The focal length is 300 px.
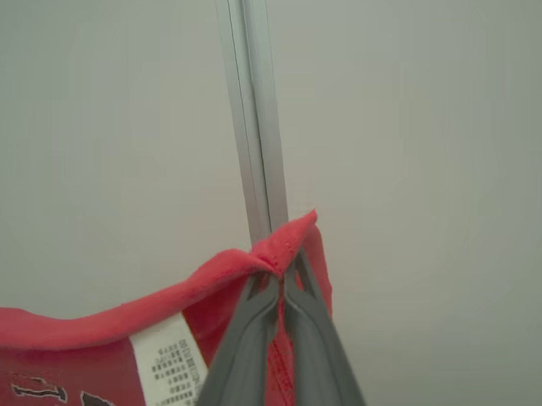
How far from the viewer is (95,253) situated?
628 millimetres

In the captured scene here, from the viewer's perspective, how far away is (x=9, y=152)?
0.638 meters

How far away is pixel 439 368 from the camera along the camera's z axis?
18.45 inches

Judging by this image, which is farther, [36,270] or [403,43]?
[36,270]

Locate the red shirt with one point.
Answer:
(40, 341)

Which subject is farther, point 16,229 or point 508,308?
point 16,229

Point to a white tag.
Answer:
(168, 366)

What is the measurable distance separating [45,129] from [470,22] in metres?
0.735

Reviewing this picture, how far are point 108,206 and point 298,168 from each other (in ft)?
1.281

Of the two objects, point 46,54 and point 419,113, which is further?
point 46,54

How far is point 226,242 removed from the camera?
21.26 inches

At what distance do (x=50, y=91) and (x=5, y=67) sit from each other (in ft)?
0.393

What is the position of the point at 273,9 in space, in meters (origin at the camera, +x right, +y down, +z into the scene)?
(0.002, -0.273, 0.438)

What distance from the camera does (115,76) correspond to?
0.531 meters

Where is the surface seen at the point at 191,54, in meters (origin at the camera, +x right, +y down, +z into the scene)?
(-0.128, -0.235, 0.487)

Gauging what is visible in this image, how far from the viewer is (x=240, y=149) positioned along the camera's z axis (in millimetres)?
502

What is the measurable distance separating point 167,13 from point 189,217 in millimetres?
329

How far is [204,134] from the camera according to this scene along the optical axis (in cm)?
51.2

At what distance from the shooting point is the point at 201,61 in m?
0.486
